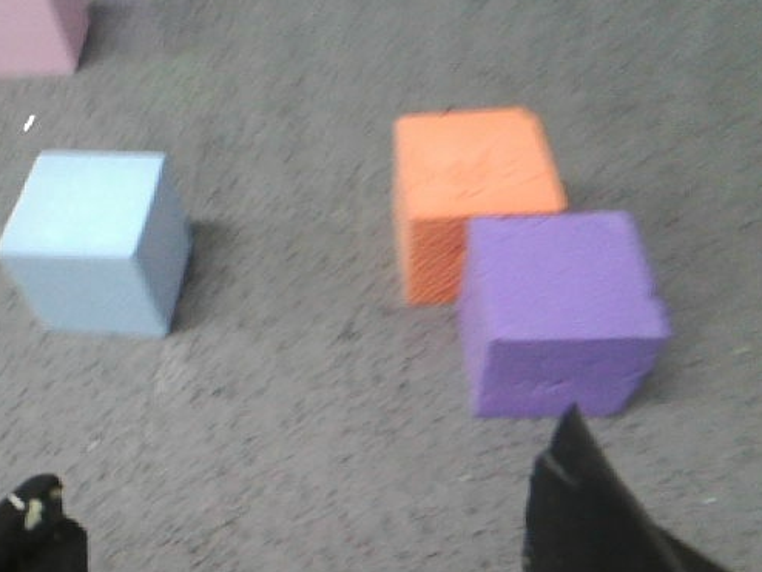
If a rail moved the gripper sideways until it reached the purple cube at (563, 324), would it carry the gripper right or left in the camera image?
right
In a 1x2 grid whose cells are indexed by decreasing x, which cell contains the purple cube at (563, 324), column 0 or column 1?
column 0
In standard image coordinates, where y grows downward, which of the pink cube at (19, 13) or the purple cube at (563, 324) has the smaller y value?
the pink cube
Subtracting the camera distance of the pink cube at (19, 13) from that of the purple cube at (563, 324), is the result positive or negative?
negative
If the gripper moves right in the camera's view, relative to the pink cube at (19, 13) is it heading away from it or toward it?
away from it
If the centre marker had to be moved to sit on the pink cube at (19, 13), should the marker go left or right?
left
